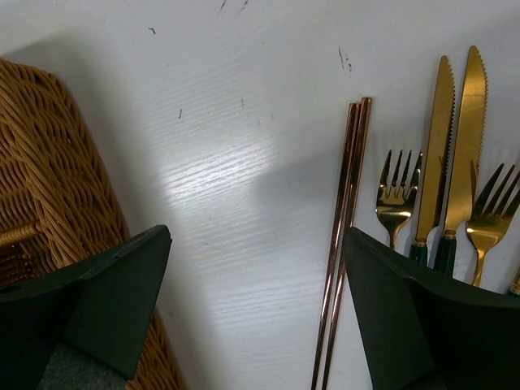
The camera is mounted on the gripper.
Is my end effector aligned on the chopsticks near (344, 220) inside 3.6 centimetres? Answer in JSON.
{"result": false}
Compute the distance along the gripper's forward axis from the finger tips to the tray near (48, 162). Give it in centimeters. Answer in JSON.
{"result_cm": 6}
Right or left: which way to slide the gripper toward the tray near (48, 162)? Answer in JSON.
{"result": "left"}
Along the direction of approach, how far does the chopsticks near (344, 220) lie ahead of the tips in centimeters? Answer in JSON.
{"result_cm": 5}
